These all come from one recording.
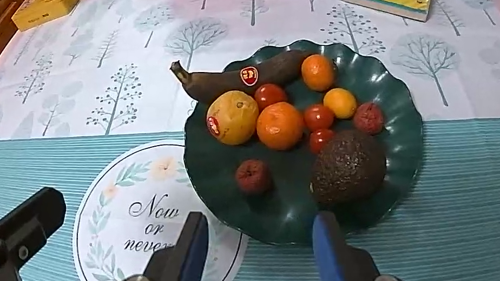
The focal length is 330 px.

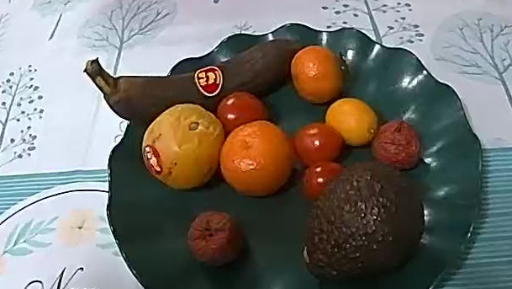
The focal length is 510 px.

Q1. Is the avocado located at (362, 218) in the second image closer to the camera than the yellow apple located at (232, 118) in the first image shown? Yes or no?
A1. Yes.

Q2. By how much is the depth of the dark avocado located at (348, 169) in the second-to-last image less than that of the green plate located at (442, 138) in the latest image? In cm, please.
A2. 5.9 cm.

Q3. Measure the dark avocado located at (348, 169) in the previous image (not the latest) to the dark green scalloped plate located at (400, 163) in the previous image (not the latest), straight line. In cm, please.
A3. 6.7 cm.

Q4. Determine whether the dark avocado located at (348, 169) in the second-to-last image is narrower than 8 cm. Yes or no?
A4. Yes.

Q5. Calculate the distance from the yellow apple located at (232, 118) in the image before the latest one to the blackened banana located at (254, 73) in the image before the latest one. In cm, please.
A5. 6.9 cm.

